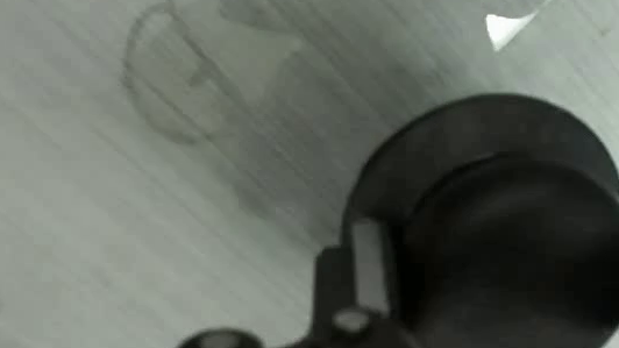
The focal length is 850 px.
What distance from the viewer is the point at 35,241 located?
208 mm

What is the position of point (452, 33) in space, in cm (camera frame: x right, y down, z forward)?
(3.4, -3.3, 20.1)

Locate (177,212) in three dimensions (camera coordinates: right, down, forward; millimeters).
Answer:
(-32, 9, 209)

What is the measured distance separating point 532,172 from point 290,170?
0.069 meters

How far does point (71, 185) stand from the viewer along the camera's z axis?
0.671 ft

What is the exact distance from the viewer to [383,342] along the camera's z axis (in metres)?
0.121

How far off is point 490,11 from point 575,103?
3.3cm

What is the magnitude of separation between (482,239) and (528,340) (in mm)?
23

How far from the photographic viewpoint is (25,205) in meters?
0.205

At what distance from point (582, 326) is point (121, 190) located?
0.360 feet

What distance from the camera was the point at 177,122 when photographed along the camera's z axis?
20.2 cm

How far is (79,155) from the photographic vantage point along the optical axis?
0.664 feet

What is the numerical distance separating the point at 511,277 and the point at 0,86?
0.120 metres

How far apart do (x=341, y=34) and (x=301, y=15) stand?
10 millimetres

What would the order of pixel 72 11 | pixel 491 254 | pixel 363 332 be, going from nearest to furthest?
1. pixel 363 332
2. pixel 491 254
3. pixel 72 11

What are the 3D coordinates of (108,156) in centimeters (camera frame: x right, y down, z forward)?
(-4.7, -0.4, 20.3)

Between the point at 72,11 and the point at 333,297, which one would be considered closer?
the point at 333,297

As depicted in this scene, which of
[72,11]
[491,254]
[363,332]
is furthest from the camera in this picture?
[72,11]

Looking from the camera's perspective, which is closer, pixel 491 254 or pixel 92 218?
pixel 491 254

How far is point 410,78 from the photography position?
204mm

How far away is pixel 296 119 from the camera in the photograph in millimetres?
205

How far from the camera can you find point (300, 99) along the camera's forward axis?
203mm
